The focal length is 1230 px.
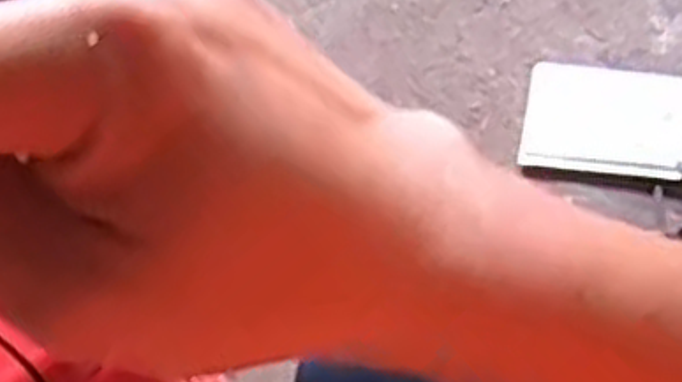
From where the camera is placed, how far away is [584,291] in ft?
0.866

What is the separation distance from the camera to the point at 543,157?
115.9 centimetres

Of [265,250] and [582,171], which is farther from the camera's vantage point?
[582,171]

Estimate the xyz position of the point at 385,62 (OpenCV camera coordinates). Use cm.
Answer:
(4.6, -13.4, 128.2)

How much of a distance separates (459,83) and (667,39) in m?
0.223

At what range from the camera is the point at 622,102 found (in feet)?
3.903

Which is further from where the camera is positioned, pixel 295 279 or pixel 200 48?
pixel 295 279

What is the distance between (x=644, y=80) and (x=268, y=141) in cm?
106.1

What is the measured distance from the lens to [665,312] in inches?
11.23

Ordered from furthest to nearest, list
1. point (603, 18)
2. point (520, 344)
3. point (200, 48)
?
point (603, 18) → point (520, 344) → point (200, 48)

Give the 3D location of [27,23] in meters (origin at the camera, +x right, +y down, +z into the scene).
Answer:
(-0.046, -0.025, 0.187)

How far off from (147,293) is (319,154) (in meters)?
0.037

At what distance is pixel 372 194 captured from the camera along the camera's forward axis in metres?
0.222

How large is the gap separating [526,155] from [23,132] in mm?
1000

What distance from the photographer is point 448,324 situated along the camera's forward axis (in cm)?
24.6

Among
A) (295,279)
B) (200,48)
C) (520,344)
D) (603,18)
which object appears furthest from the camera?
(603,18)

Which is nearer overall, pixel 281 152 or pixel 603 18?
pixel 281 152

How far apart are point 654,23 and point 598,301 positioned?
1064mm

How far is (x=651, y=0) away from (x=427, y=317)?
3.652ft

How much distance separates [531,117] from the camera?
1.203m

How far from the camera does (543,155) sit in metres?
1.163

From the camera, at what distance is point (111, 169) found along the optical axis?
19.5 centimetres

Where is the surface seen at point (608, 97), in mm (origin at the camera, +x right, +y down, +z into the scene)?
(263, -92, 1194)
